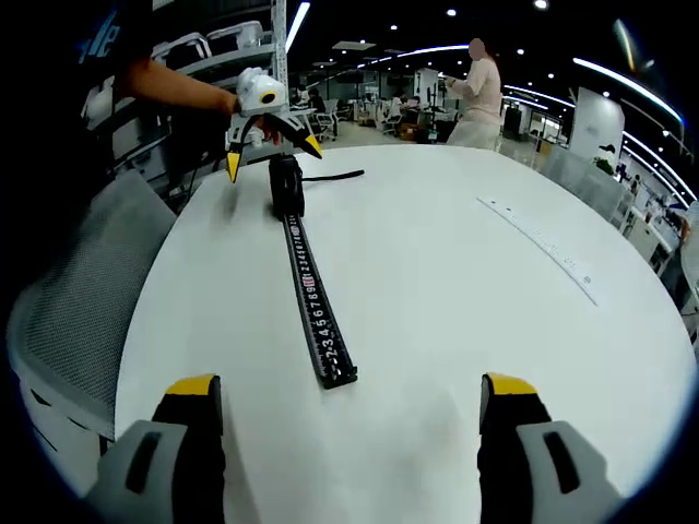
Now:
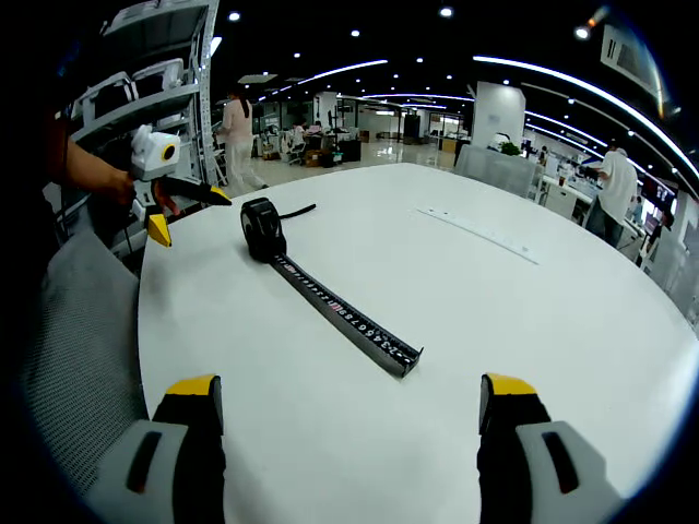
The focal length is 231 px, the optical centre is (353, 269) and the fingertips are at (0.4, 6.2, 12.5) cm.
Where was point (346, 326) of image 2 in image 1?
[303, 308]
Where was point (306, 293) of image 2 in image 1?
[293, 259]
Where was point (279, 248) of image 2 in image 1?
[297, 208]
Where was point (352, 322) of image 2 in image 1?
[311, 304]
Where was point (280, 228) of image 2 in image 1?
[299, 187]
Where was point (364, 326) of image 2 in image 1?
[320, 313]
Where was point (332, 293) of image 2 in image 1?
[315, 265]
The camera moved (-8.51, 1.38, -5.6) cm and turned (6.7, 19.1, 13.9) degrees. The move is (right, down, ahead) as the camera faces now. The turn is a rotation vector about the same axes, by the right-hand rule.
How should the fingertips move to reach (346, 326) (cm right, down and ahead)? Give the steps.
Match in image 1: (303, 308)
Lens distortion: small
With the camera's turn undone = (303, 308) rotated by (-6.7, -19.1, -13.9) degrees = (227, 367)
Shift in x = 227 - 346 = -119 px
Pixels from centre = 227 - 353 = -126 px
Depth = (focal length * move right - pixels from centre * move ahead) / shift = (231 * (-8.51) - (-126) * (-5.6)) / (-119) = (-1965.81 - 705.6) / (-119) = -2671.41 / (-119) = 22.4 cm
Right of the camera = (x - centre x) * depth / focal length = (346 - 353) * 22.4 / 231 = -0.7 cm
Down from the camera = (y - centre y) * depth / focal length = (326 - 269) * 22.4 / 231 = 5.5 cm
Offset = (right, down, depth) - fingertips = (-0.7, 5.5, 22.4) - (0.4, 6.2, 12.5) = (-1.1, -0.7, 9.9) cm
Between the fingers? no
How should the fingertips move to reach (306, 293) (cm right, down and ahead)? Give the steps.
Match in image 1: (293, 259)
Lens distortion: small
With the camera's turn undone = (293, 259) rotated by (-6.7, -19.1, -13.9) degrees = (202, 314)
Shift in x = 202 - 306 = -104 px
Pixels from centre = 202 - 353 = -151 px
Depth = (focal length * move right - pixels from centre * move ahead) / shift = (231 * (-8.51) - (-151) * (-5.6)) / (-104) = (-1965.81 - 845.6) / (-104) = -2811.41 / (-104) = 27.0 cm
Right of the camera ≈ -5.7 cm
Down from the camera ≈ 2.8 cm
Offset = (right, down, depth) - fingertips = (-5.7, 2.8, 27.0) - (0.4, 6.2, 12.5) = (-6.1, -3.4, 14.5) cm
Between the fingers? no
